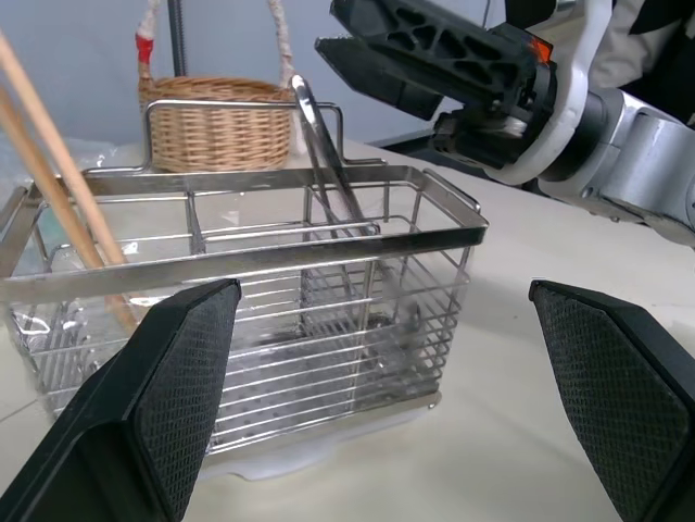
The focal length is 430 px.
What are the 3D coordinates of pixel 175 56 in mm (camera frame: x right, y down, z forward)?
(-337, -410, 841)

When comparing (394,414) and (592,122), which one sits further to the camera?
(394,414)

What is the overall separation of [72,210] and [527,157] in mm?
193

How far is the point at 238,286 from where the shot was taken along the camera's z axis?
0.101m

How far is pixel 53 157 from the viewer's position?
17.9 centimetres

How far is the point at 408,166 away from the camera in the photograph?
0.254 m

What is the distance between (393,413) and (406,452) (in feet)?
0.081

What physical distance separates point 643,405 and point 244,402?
187 mm

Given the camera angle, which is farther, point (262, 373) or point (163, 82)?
point (163, 82)

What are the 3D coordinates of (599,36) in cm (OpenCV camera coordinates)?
(9.6, -8.7, 16.2)

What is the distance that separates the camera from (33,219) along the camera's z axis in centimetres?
16.9

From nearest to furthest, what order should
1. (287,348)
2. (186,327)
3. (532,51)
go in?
(186,327) → (532,51) → (287,348)

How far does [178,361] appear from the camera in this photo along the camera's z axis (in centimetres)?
6.9

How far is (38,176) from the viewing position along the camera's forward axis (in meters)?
0.178

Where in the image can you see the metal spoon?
[329,173]

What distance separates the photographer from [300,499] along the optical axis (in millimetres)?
219

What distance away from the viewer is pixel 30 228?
165mm

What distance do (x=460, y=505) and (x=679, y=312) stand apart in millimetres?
318
